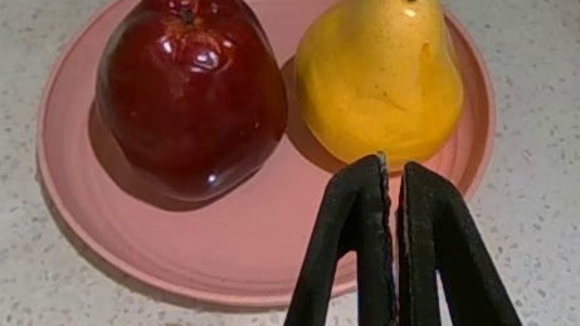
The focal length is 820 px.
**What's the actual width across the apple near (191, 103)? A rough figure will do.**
~71 mm.

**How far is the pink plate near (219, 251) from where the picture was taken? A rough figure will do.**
~353 mm.

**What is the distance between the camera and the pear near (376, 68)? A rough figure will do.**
~318 mm.

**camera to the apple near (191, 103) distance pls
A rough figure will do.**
~305 mm.

